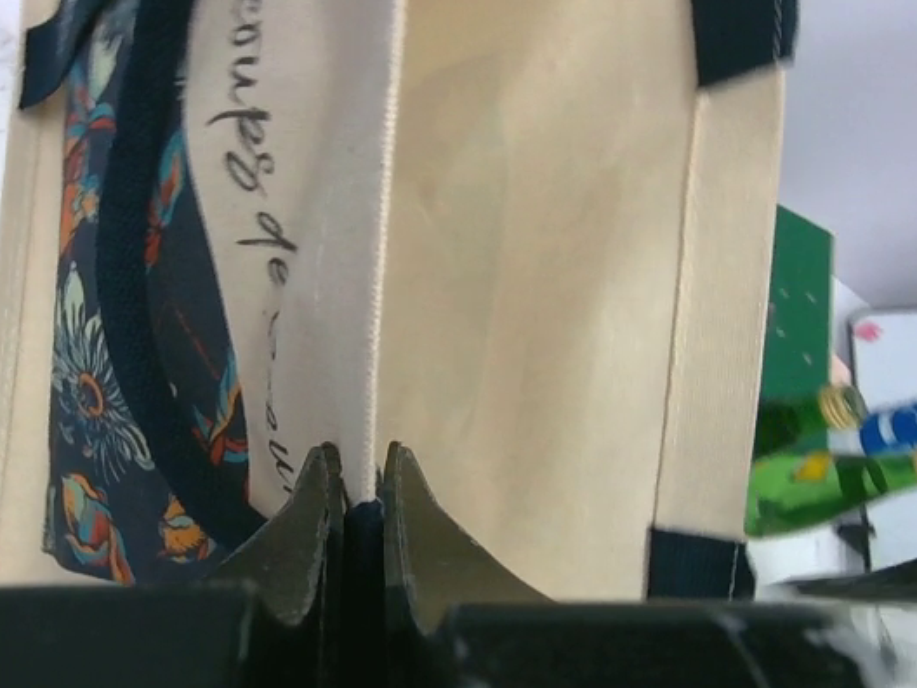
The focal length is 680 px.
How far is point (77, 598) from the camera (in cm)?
3.4
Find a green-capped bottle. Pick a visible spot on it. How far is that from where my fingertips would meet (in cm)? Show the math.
Where the fingertips would meet: at (368, 466), depth: about 14.9 cm
Green-capped bottle: at (796, 490), depth: about 52.1 cm
Ahead = object depth - fingertip depth = 52.1 - 14.9 = 37.2 cm
Right of the fingertips: about 32.6 cm
Down from the fingertips: about 6.6 cm
Total distance = sqrt(ahead^2 + right^2 + down^2) = sqrt(37.2^2 + 32.6^2 + 6.6^2) = 49.9 cm
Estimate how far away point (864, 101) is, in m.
0.682
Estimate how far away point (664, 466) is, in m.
0.235
